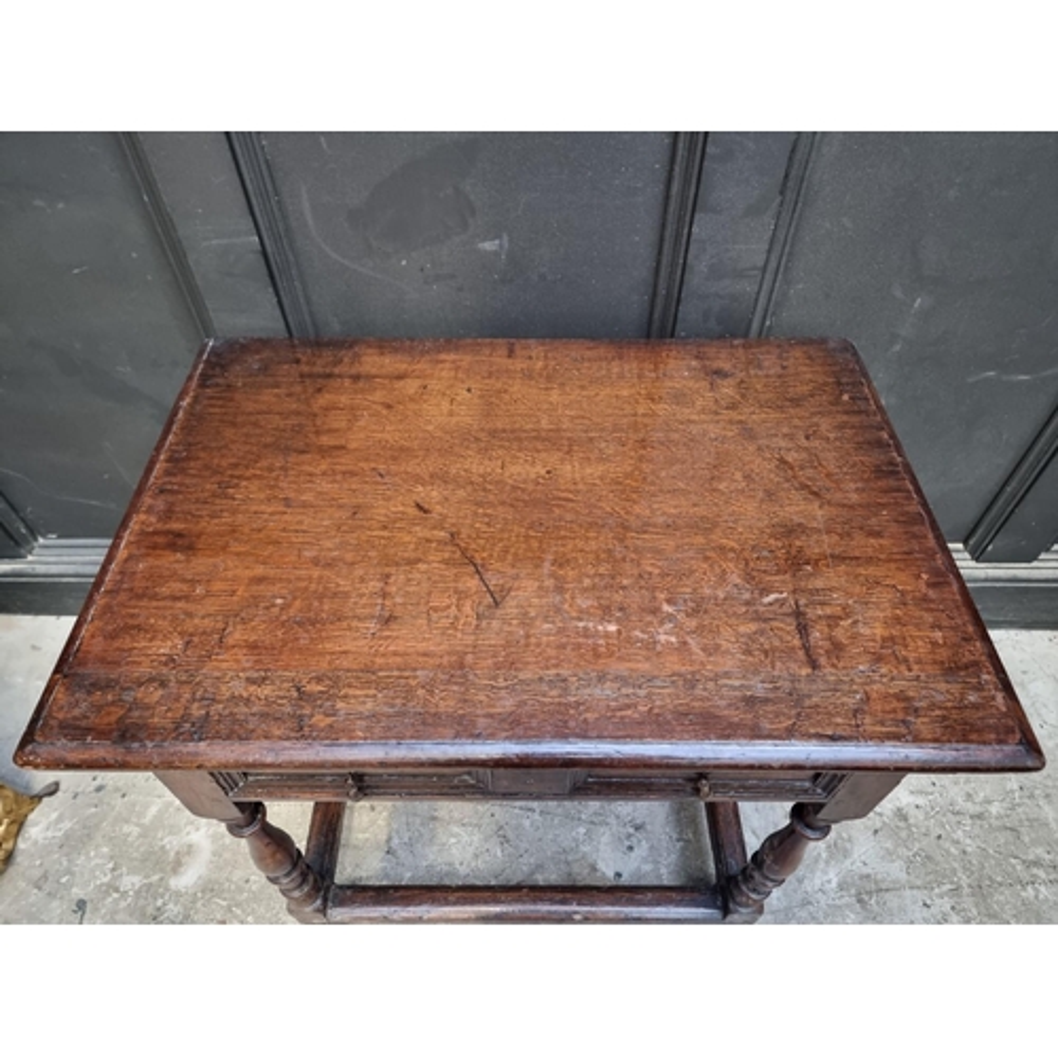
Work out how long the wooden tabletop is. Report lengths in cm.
81.1 cm
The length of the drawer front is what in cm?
61.3 cm
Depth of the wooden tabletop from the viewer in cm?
93.5 cm
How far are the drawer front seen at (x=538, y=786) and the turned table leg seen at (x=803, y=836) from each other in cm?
34.2 cm
